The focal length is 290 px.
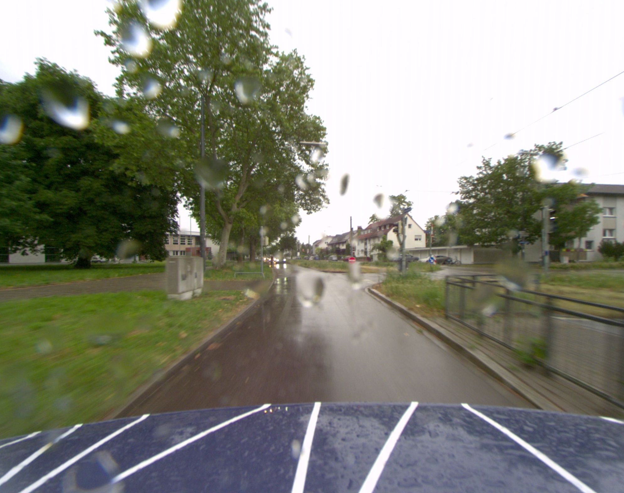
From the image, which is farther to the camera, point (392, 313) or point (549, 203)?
point (549, 203)

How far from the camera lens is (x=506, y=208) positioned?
30.8 metres

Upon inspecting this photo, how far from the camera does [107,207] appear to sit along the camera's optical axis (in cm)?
2036

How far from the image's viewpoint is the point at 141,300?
28.6 ft

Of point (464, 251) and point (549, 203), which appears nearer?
point (549, 203)

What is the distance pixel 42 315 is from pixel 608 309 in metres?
14.0

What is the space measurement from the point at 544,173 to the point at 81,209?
38.7m

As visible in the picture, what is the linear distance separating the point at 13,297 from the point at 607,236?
54513 millimetres

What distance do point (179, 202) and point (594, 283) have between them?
89.9 ft

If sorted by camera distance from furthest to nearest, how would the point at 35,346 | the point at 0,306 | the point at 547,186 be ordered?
the point at 547,186
the point at 0,306
the point at 35,346

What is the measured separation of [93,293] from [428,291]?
11336 mm

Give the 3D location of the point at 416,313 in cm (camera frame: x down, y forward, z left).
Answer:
(168, 706, -262)

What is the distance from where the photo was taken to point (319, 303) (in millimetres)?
9956

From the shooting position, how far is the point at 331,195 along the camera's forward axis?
1118 inches

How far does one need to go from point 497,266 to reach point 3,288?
3850 cm

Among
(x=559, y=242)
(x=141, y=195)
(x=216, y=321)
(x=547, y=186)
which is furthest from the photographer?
(x=559, y=242)

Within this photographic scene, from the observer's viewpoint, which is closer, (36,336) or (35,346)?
(35,346)

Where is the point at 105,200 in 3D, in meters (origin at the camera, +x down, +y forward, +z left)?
(-3.12, 20.39, 14.36)

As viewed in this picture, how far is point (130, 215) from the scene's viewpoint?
74.1 feet

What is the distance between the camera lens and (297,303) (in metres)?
9.97

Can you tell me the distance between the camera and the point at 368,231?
260ft

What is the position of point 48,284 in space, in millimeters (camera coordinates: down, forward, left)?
(1510, 11270, 10201)

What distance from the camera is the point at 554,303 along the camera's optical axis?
828 cm
